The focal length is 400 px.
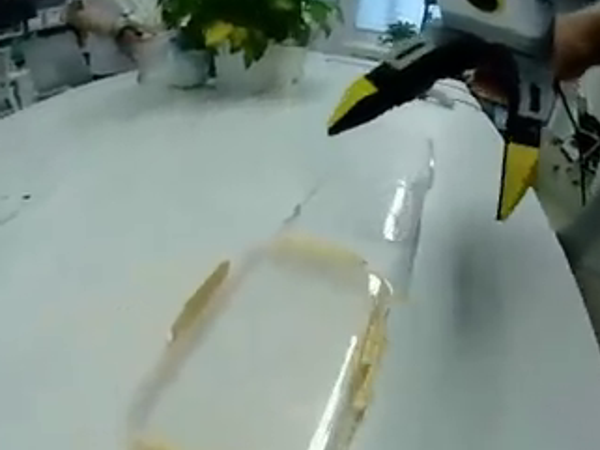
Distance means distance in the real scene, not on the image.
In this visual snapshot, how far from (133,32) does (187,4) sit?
595mm

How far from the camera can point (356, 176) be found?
45.2 cm

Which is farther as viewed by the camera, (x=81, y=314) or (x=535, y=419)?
(x=81, y=314)

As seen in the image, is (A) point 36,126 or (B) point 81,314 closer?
(B) point 81,314

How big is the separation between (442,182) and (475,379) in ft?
1.03

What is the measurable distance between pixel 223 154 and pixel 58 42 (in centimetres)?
271.5

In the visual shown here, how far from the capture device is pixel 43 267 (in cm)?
27.1

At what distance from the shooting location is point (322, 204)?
0.38 metres

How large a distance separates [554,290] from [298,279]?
234 millimetres

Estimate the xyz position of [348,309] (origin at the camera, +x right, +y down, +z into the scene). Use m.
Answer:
(0.032, 0.054, 0.253)

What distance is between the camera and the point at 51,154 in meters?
0.51

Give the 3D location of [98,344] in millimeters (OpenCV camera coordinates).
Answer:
(-123, 67, 209)

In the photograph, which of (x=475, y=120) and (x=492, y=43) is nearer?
(x=492, y=43)

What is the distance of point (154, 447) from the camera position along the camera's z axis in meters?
0.15

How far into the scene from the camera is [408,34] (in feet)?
13.15

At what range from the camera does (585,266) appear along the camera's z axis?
0.37 metres

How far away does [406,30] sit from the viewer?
4.03m
